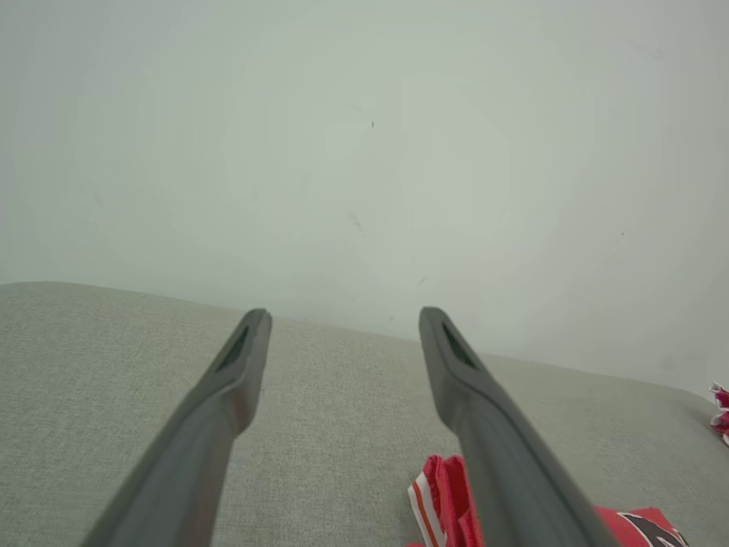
The camera sees the point at <692, 400> at a depth of 58.2 cm.
Between the point at <243, 270> and the point at <329, 337>, the nearer to the camera turns out to be the point at <329, 337>.
In this image, the point at <532, 83> is behind the point at <45, 450> by roughly 41.8 cm.
The depth of the point at <622, 270> is 80.9 cm.
